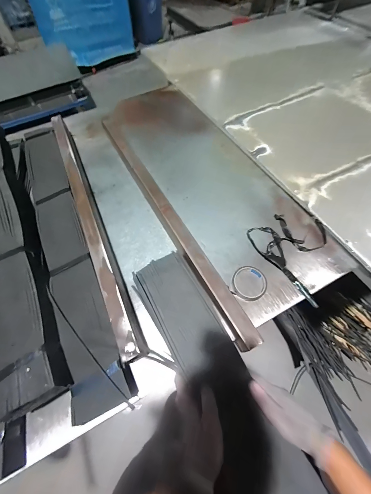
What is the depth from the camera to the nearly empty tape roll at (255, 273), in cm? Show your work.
Opposite edges: (231, 283), (267, 283)
Actual size across the line of sight ≈ 9.6 cm
Size in the image = 267 − 231 = 36 px
Focal length ≈ 210 px
Distance from the camera = focal length × actual size / size in the image = 210 × 9.6 / 36 = 56.0 cm
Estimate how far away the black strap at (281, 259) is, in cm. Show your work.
Opposite edges: (246, 235), (318, 305)
Actual size across the line of sight ≈ 28.7 cm
Size in the image = √((318 − 246)² + (305 − 235)²) = 100 px
Distance from the camera = focal length × actual size / size in the image = 210 × 28.7 / 100 = 60.3 cm
